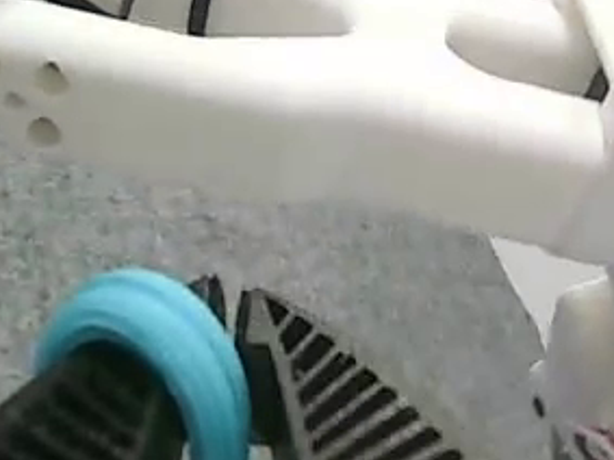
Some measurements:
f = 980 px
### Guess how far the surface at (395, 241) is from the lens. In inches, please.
Somewhere near 24.0 in.

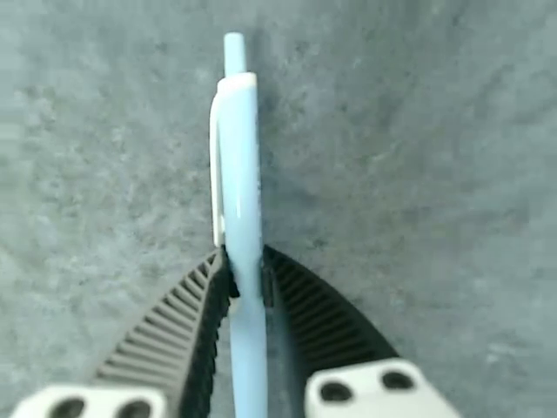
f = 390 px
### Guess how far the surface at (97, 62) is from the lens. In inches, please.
Somewhere near 4.3 in.

